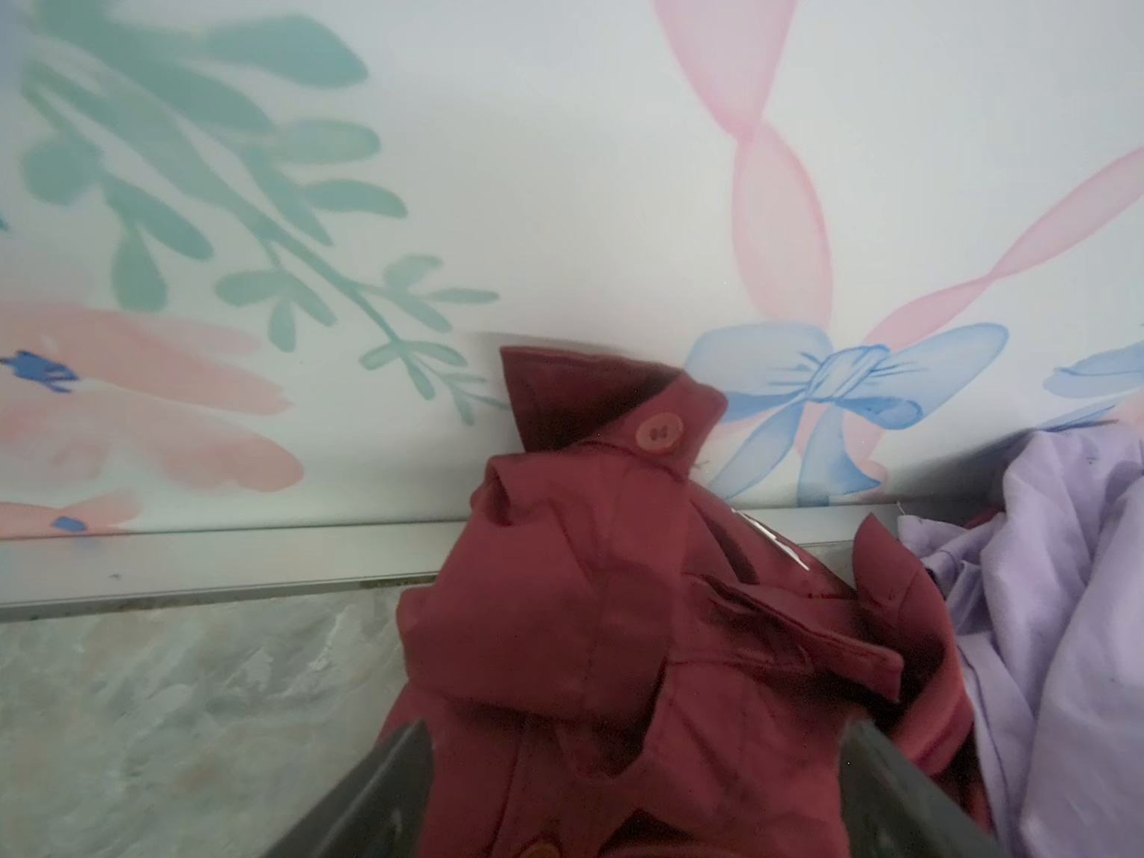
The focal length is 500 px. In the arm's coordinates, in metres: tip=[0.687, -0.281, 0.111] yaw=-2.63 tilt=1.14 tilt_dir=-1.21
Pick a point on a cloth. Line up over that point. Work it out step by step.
Cloth: pixel (611, 607)
Going straight down, the gripper lands at: (606, 765)
Error right in the picture ≈ -0.004 m
Error up in the picture ≈ 0.025 m
Picture right, in the arm's axes = (cos(yaw), sin(yaw)) = (cos(-2.63), sin(-2.63)) = (-0.872, -0.490)
Picture up, in the arm's axes = (-sin(yaw), cos(yaw)) = (0.490, -0.872)
Move = error right · picture right + error up · picture up = -0.004 · (-0.872, -0.490) + 0.025 · (0.490, -0.872) = (0.016, -0.020) m
New position = tip + move = (0.687, -0.281) + (0.016, -0.020) = (0.703, -0.301) m
Distance to move = √(0.016² + (-0.020)²) = 0.026 m
Lined up to begin with (within 0.02 m)? 0.026 ≥ 0.02, so no
